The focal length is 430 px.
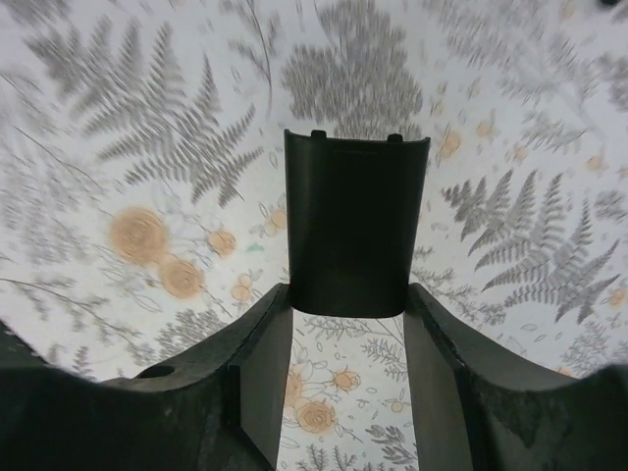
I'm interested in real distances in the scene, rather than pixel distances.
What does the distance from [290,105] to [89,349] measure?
227 mm

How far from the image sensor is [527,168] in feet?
0.966

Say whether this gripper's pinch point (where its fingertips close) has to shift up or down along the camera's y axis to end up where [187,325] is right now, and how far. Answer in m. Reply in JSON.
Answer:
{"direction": "down", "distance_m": 0.045}

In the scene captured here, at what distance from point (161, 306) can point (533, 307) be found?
0.278 metres

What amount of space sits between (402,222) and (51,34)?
277 millimetres

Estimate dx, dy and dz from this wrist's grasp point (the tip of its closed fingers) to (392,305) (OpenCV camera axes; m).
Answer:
(0.014, 0.003, -0.010)

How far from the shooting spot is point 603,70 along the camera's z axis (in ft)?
0.925

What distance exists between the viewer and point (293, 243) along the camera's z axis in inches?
5.21

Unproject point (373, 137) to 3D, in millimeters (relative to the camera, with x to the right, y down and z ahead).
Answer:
(41, -67, 291)

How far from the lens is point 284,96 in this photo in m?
0.287

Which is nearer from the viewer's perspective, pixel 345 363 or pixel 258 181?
pixel 258 181

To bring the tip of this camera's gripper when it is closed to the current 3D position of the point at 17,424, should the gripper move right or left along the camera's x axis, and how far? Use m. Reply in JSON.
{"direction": "left", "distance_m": 0.035}

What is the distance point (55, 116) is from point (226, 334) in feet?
0.858

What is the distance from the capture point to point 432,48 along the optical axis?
0.921 ft

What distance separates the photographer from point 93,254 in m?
0.307

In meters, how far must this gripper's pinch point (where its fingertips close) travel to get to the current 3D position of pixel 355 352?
0.185

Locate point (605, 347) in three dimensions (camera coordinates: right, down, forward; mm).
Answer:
(235, 91, 319)

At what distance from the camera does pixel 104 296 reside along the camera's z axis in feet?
1.023

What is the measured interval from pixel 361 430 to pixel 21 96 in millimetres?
334

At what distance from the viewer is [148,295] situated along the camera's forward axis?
1.023 ft

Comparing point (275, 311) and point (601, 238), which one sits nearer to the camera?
point (275, 311)

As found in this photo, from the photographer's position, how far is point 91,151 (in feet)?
0.965

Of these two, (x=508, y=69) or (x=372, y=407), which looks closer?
(x=508, y=69)

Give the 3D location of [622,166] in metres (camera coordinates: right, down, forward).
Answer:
(0.228, -0.051, 0.294)

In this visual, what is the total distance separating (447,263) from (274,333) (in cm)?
22.5

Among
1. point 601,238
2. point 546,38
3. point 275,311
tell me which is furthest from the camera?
point 601,238

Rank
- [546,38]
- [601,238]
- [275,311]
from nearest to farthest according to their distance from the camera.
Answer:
[275,311] → [546,38] → [601,238]
